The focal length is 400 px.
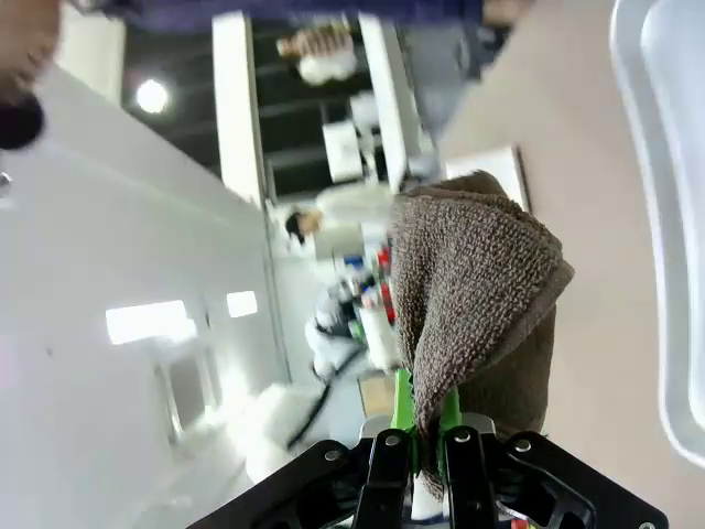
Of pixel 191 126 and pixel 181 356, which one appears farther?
pixel 191 126

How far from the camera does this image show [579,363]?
16.89 inches

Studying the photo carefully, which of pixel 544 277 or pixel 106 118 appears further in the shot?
pixel 106 118

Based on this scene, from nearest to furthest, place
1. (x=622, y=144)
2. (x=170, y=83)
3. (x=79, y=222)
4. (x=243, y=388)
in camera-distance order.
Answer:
(x=622, y=144)
(x=79, y=222)
(x=243, y=388)
(x=170, y=83)

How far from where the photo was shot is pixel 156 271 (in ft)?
8.717

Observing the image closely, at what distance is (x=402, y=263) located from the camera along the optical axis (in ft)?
0.439

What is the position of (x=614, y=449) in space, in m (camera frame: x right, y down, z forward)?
(0.295, 0.191, 0.347)

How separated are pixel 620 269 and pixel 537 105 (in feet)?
0.770

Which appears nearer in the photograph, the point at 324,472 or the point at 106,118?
the point at 324,472

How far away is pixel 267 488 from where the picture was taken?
0.272ft

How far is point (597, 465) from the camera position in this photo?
381mm

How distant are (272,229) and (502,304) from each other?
17.748 feet

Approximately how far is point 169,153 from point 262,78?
9.709 ft

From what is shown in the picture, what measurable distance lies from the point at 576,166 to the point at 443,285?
361 mm

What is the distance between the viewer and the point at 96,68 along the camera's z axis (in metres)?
3.414

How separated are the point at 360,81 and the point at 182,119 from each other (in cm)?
260.3

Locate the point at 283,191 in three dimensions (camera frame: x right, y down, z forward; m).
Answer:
(-0.906, -1.224, 5.628)

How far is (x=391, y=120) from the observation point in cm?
176.2

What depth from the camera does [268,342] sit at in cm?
491.5

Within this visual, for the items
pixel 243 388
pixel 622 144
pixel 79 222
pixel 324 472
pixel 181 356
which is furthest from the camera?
pixel 243 388

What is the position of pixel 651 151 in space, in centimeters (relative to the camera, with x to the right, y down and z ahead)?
(23.0, -9.4, 23.1)

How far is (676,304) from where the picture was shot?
231mm

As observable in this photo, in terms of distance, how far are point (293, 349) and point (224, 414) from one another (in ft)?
6.759
